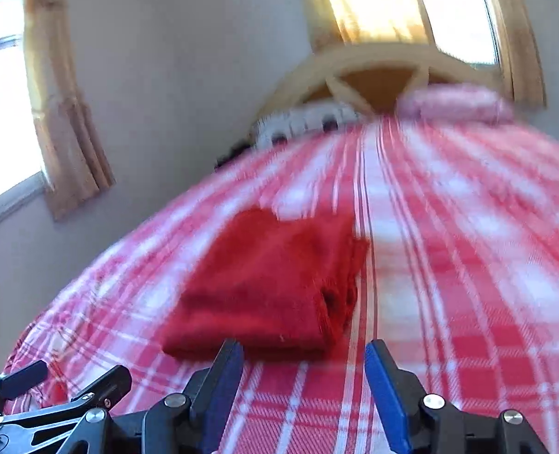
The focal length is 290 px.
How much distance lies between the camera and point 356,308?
0.871 ft

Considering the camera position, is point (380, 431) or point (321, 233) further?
point (321, 233)

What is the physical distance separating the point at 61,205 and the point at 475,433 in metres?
1.573

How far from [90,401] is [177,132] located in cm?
213.2

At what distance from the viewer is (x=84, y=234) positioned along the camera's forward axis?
124.5cm

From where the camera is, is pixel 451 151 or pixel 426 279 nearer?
pixel 426 279

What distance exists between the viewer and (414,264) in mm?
304

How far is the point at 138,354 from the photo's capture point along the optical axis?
28.5 cm

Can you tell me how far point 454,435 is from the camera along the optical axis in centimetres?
4.7

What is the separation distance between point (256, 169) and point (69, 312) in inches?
28.75

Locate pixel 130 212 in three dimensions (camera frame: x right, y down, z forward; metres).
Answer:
(-0.884, -0.116, 1.532)

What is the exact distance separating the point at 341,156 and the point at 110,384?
0.846 m

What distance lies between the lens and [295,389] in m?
0.200

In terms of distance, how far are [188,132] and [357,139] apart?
4.852 feet

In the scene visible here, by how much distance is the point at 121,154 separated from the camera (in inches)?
58.70

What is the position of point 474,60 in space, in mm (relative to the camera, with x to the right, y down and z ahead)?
(1188, -1141, 1273)

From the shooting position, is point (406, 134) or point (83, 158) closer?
point (406, 134)

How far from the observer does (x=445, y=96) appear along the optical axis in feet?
3.763

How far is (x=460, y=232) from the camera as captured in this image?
1.108 feet

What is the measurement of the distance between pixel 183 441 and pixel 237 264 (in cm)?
25.8

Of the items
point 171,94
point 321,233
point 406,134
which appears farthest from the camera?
point 171,94

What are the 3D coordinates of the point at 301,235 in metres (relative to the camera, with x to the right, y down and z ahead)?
(0.025, 0.010, 0.328)

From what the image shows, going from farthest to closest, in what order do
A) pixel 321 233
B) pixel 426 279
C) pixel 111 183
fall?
pixel 111 183, pixel 321 233, pixel 426 279
